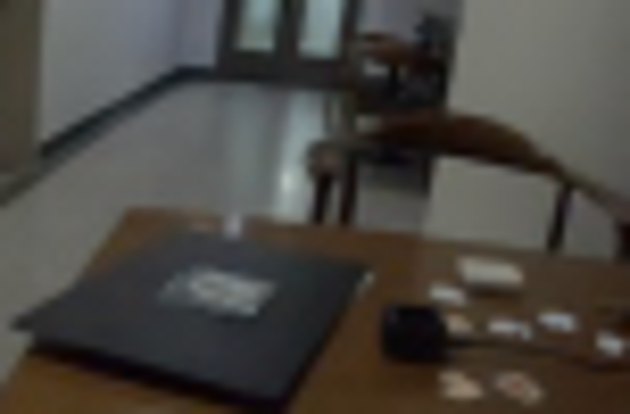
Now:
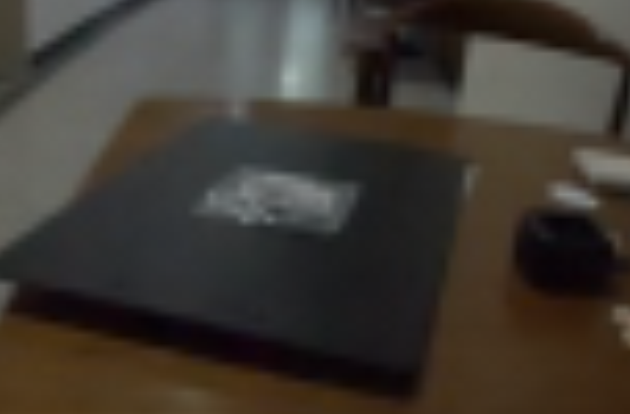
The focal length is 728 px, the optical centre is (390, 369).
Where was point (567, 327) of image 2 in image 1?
[408, 384]
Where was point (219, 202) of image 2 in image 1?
[175, 291]
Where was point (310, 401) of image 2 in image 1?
out of view
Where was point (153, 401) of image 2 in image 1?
[116, 411]
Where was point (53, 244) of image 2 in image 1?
[60, 313]
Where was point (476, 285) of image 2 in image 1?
[346, 355]
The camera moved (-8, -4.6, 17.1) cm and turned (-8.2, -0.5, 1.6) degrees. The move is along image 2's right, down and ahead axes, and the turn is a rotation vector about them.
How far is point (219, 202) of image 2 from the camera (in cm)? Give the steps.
Same point in image 1: (175, 291)
Lens distortion: too large to triangulate
Depth by eye ≈ 41.9 cm
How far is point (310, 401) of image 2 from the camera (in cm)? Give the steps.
Same point in image 1: out of view, so can't triangulate
Depth by eye ≈ 30.3 cm
